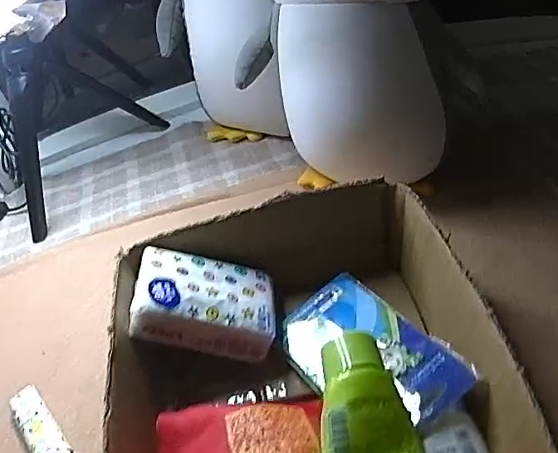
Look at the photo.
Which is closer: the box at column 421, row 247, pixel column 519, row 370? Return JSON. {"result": "pixel column 519, row 370"}
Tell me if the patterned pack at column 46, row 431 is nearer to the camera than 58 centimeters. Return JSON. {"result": true}
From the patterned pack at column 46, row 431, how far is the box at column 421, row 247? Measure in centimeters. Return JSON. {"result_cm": 24.4}
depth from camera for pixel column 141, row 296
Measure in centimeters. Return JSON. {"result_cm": 25.6}
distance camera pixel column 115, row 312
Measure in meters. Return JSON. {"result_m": 0.252}
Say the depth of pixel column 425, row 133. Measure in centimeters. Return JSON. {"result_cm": 34.7}
